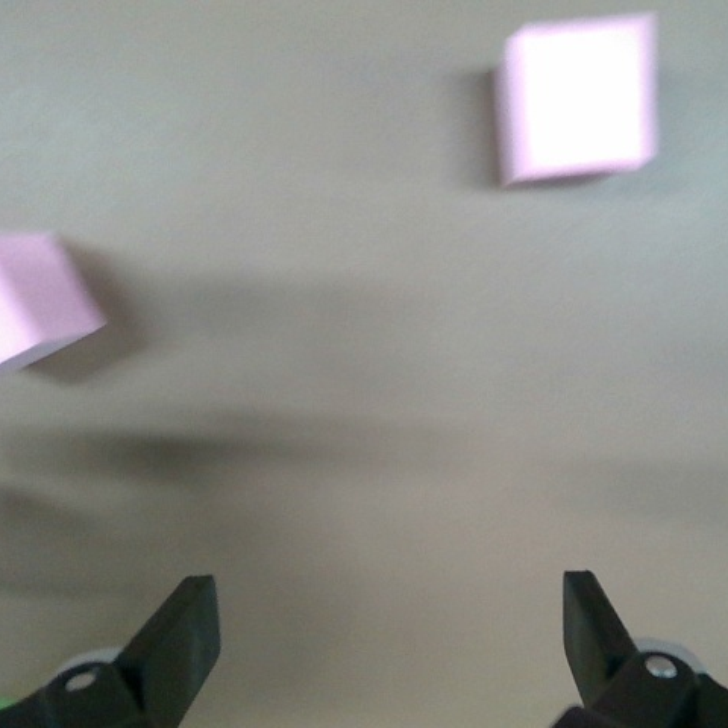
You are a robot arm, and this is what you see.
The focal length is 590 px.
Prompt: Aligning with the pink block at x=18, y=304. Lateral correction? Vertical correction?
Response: left by 18.6cm; up by 7.6cm

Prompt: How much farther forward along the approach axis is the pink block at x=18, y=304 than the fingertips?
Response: approx. 12.6cm

